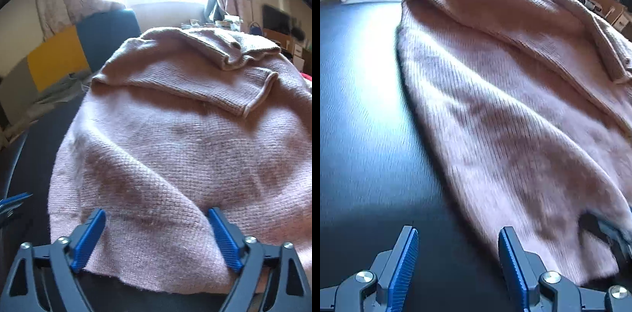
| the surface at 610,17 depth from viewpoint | 1.519 meters |
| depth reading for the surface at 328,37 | 0.219 meters |
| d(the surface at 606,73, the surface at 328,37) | 0.377 meters |
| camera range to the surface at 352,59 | 0.208 meters |
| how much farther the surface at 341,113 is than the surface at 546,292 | 0.097 meters |
